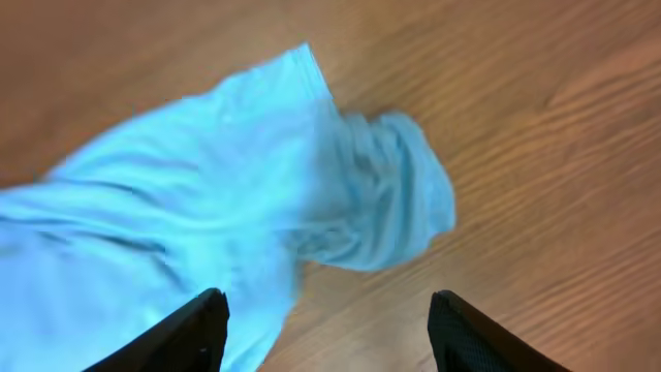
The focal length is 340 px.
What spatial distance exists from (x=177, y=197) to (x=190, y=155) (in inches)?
1.65

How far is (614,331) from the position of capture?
0.33 m

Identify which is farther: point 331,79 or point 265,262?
point 265,262

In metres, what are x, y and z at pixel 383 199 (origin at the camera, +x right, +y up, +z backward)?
(0.052, -0.014, -0.311)

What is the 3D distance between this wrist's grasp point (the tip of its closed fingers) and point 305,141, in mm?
223

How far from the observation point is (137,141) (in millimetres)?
303

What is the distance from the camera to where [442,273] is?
321 millimetres

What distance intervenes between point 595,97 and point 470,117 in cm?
11.5

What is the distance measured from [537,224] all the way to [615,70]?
0.15 m

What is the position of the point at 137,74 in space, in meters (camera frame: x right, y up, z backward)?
(-0.169, 0.098, -0.296)

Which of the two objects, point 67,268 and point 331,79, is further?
point 67,268

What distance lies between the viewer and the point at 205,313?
0.08m

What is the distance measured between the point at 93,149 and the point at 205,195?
0.358 feet

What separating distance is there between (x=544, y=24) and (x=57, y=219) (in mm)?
477

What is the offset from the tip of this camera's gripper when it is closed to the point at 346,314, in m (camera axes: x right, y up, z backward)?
(0.019, -0.092, -0.231)

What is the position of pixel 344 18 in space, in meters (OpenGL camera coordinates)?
(0.015, 0.145, -0.291)

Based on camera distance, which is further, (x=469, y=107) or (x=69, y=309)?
(x=69, y=309)

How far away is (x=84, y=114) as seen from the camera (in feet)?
0.98

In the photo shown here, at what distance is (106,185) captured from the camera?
1.013 feet

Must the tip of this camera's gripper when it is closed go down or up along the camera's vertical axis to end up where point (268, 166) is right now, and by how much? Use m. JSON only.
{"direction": "up", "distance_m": 0.051}

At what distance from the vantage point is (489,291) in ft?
1.06

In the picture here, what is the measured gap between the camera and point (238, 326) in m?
0.33

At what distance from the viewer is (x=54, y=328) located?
0.33 m

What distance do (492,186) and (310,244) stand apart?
17.8 centimetres

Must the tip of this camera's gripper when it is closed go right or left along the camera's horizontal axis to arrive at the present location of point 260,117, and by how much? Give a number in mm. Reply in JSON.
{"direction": "left", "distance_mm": 60}
